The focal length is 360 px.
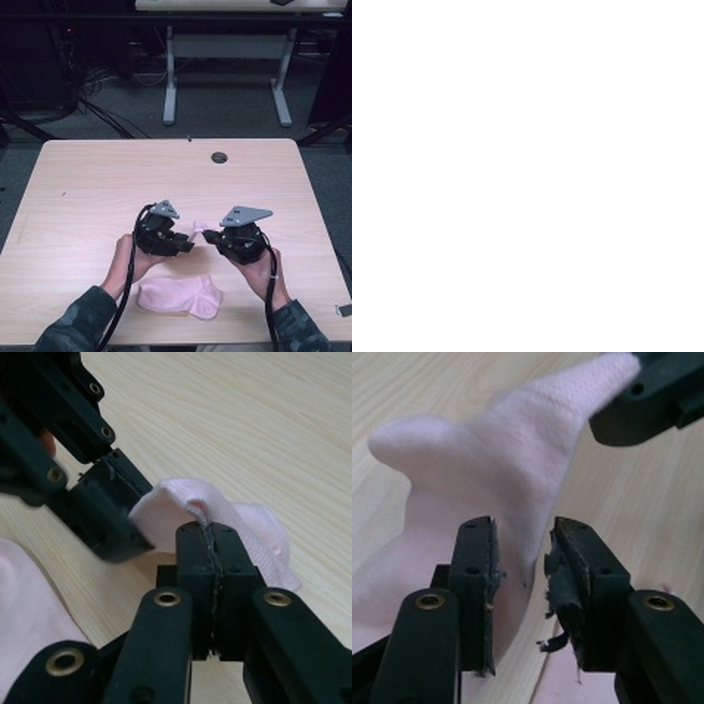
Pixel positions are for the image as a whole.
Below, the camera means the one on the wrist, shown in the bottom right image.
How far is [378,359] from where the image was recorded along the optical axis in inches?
9.38

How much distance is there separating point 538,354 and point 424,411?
119 mm

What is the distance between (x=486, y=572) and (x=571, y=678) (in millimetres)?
119

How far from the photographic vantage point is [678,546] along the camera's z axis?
0.238m

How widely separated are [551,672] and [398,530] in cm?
10.7

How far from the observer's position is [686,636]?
66mm

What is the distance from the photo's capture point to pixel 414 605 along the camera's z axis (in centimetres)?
6.9

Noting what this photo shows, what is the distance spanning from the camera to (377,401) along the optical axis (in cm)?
22.1

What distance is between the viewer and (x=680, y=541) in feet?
0.790

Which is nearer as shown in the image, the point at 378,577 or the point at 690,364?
the point at 690,364

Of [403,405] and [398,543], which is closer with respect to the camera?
[398,543]

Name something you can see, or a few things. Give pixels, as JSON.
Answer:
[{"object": "pink sock", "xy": [489, 473]}]

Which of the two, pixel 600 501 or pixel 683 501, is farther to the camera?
pixel 683 501

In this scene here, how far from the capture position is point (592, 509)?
23.2 centimetres

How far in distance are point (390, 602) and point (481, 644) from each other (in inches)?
3.88

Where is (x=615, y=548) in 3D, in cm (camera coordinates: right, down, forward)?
(5.3, 1.2, 22.3)

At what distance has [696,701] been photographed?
53 mm

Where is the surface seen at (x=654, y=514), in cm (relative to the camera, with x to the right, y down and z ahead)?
(8.3, -0.9, 24.5)
